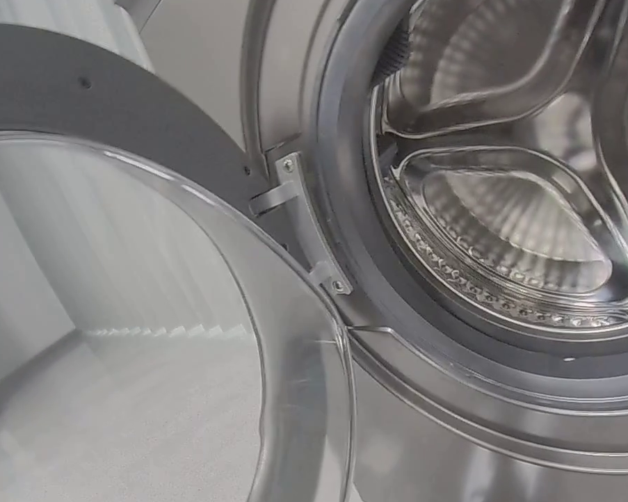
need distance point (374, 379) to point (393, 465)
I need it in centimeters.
Approximately 14.5 cm

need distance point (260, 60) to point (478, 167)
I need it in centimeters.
Approximately 34.3 cm

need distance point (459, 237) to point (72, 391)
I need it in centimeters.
Approximately 203.9 cm

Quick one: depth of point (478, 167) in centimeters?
Approximately 49.3 cm

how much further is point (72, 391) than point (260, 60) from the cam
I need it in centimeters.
Approximately 136.0 cm

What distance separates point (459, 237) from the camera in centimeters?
Approximately 52.3 cm

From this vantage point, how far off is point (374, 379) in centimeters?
Approximately 34.4 cm

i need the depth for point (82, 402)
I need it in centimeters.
Approximately 146.1 cm

